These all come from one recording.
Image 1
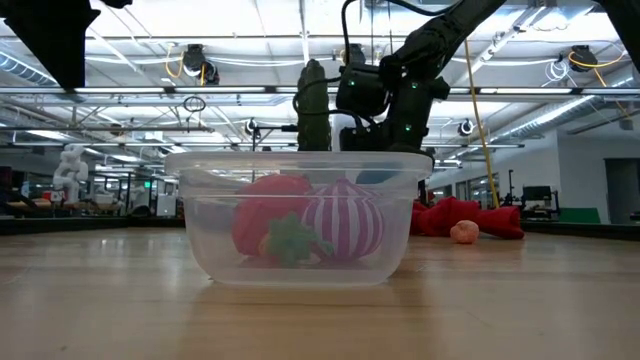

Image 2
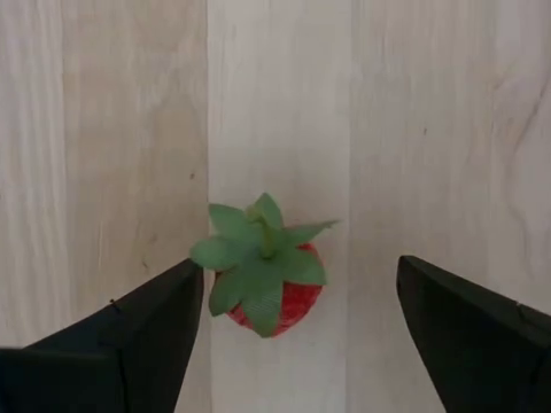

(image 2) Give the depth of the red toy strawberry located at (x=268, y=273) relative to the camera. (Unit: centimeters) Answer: 10 cm
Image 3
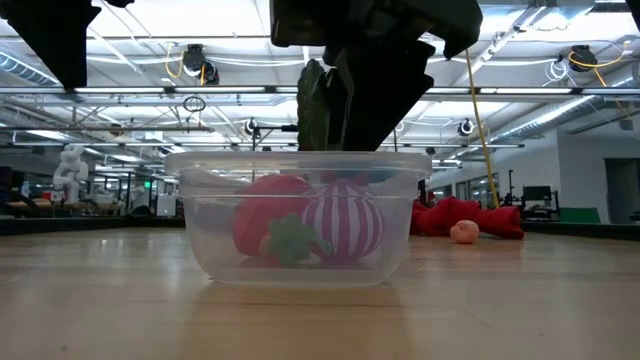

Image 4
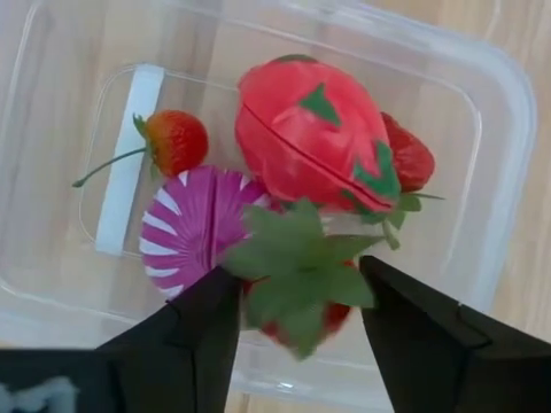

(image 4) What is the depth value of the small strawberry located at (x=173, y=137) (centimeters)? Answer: 13 cm
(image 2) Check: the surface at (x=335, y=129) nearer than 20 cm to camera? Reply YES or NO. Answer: YES
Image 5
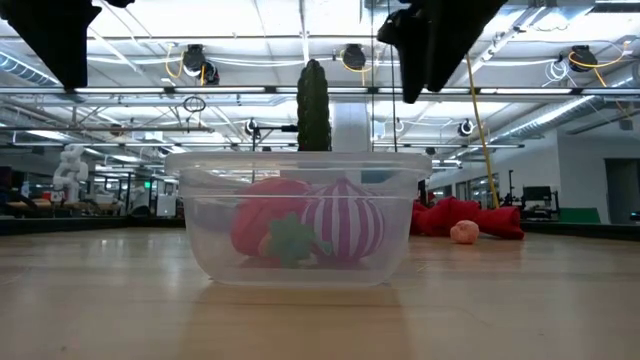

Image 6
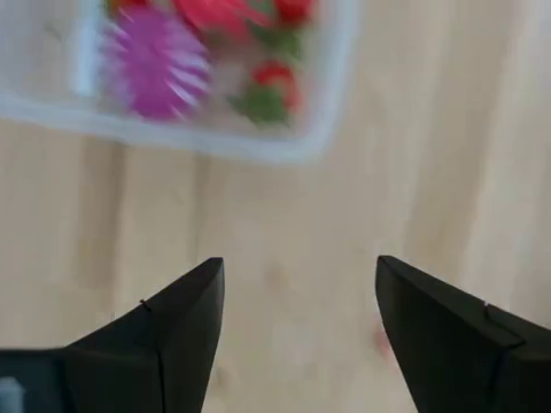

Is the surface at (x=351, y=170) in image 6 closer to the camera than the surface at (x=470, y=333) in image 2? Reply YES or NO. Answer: NO
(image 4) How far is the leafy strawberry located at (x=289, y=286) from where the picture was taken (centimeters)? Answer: 9 cm
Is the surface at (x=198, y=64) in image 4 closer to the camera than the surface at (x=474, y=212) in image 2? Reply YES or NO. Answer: NO
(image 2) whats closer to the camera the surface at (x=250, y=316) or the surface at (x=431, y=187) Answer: the surface at (x=250, y=316)
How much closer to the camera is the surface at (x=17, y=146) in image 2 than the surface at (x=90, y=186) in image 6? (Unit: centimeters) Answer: 10 cm
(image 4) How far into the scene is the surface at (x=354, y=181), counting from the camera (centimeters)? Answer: 11 cm
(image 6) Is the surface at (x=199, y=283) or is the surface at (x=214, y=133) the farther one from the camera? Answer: the surface at (x=214, y=133)
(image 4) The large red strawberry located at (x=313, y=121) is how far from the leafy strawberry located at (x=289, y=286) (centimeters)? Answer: 5 cm
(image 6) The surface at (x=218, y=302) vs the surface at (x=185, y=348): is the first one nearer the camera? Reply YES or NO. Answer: NO
